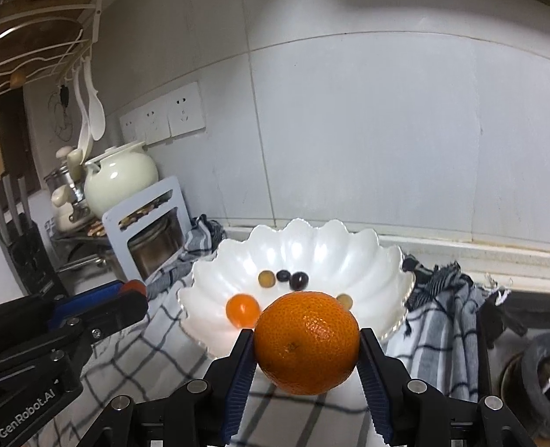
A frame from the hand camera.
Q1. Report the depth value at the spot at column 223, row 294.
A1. 14.5 inches

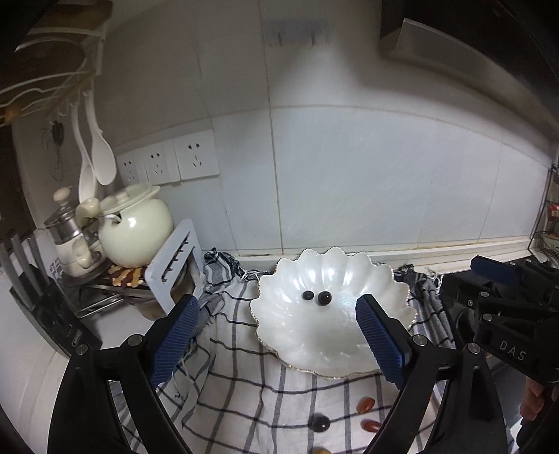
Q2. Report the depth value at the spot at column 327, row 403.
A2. 9.6 inches

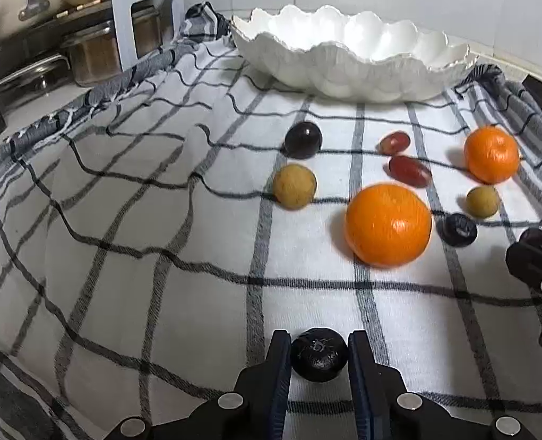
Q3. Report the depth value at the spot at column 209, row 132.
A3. 9.8 inches

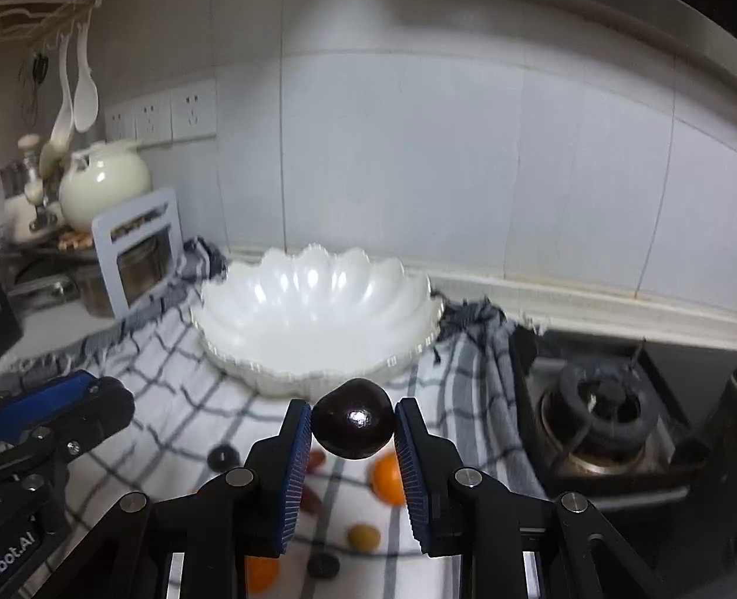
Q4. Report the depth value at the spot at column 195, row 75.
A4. 17.2 inches

